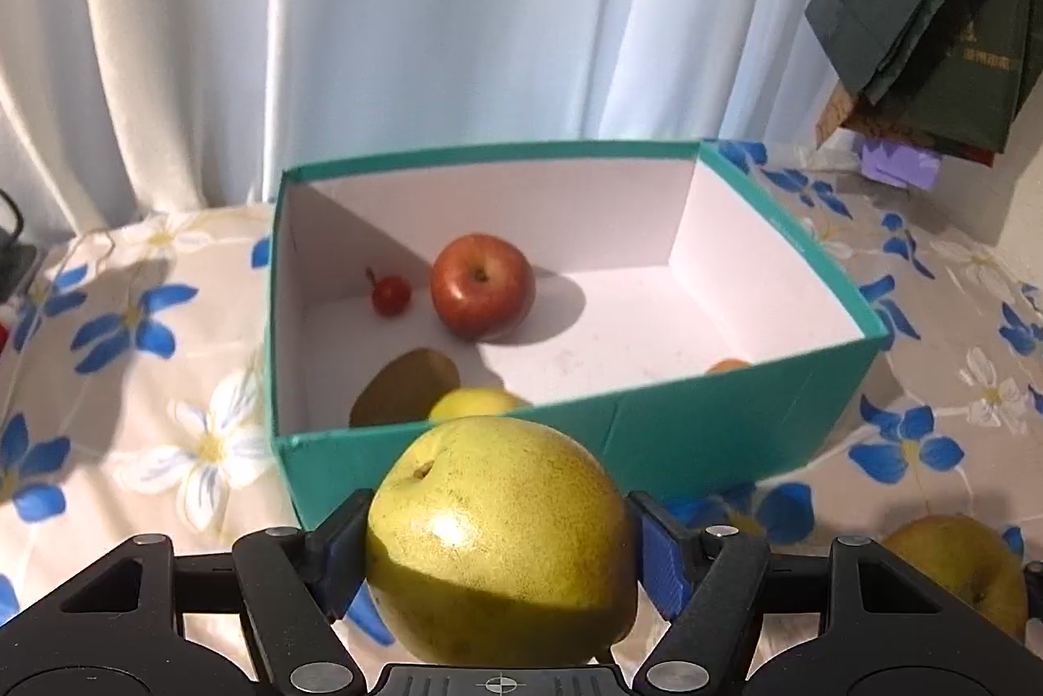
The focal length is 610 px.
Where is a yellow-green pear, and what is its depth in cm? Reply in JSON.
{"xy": [500, 542], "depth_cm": 10.4}
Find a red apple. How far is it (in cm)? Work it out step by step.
Location: (482, 296)
Edge pixels: (467, 233), (496, 335)
Apparent size = sqrt((496 - 467)^2 + (335 - 233)^2) = 106 px
Actual size ≈ 6.5 cm
Depth = focal length * actual size / apparent size = 610 * 6.5 / 106 = 37.4 cm
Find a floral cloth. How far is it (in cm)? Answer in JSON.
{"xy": [117, 388], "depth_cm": 33.9}
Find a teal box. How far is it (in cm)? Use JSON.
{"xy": [700, 437], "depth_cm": 25.9}
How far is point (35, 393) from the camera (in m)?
0.330
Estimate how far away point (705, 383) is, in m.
0.229
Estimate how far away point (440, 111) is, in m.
0.527
